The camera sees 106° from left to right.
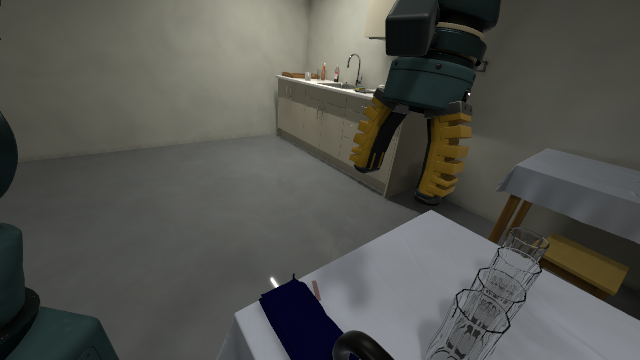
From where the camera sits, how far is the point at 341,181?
8.740 ft

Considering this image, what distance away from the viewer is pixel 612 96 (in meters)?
1.515

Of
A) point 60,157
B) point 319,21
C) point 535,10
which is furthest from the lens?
point 319,21

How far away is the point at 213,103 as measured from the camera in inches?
129.07

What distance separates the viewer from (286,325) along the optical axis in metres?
0.426

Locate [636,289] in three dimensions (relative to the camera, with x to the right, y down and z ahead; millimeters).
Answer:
(2094, 724, 1603)

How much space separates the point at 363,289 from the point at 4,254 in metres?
0.513

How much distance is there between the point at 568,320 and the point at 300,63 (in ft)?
13.162

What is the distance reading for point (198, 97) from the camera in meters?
3.141

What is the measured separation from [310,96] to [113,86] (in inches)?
84.35

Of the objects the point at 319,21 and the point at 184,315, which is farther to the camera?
the point at 319,21

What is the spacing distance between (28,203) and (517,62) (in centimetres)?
388.0

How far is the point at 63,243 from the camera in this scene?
1.533m

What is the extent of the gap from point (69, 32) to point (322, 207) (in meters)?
2.881

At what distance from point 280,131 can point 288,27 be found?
1.478 m

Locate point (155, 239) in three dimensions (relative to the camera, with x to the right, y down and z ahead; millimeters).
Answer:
(-1110, 401, 1635)

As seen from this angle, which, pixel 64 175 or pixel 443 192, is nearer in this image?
pixel 443 192

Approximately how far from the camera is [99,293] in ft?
4.122

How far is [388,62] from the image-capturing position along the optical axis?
2701 millimetres

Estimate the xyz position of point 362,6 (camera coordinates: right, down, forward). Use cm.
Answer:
(49.4, -201.6, 281.6)

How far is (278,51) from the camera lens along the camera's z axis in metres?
3.523

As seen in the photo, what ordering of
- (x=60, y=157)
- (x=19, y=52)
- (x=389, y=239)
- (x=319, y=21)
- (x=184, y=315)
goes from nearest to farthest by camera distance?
(x=389, y=239)
(x=184, y=315)
(x=19, y=52)
(x=60, y=157)
(x=319, y=21)

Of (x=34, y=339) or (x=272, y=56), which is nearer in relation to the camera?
(x=34, y=339)
